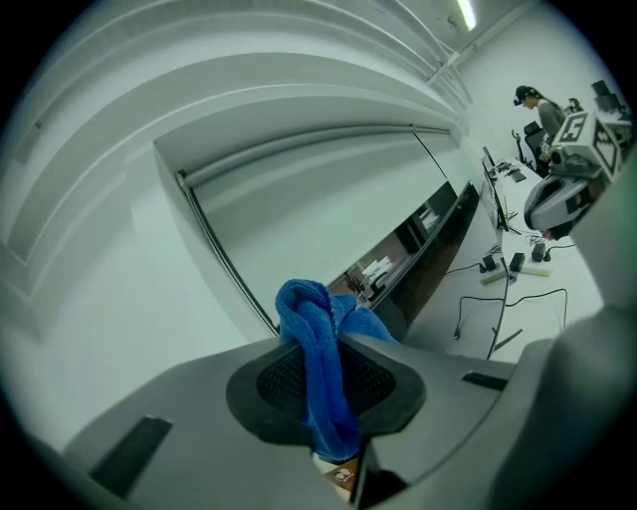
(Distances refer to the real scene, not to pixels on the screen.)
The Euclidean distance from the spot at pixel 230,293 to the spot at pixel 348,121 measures 0.993 m.
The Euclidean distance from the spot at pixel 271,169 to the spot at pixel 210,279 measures 0.481 m.
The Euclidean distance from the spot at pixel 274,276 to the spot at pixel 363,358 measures 0.443 m.
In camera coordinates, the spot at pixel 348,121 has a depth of 0.669 m.
